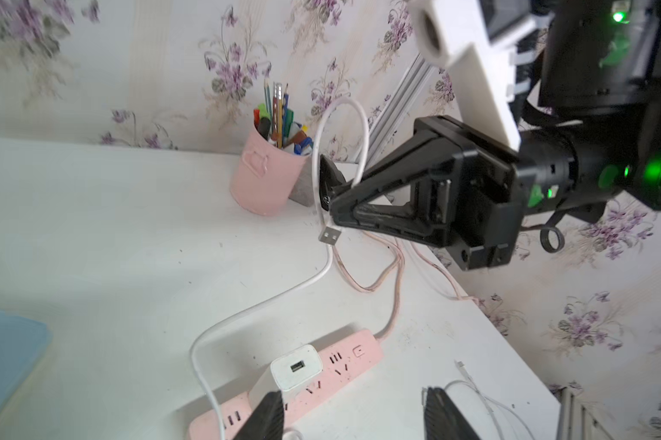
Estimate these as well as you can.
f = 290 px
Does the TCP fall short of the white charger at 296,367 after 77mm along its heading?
yep
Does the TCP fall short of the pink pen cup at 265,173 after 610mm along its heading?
nope
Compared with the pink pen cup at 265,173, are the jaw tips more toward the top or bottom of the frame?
bottom
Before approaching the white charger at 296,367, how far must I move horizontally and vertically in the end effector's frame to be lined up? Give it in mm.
52mm to the left, 113mm down
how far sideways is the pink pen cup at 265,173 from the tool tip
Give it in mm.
133mm to the left
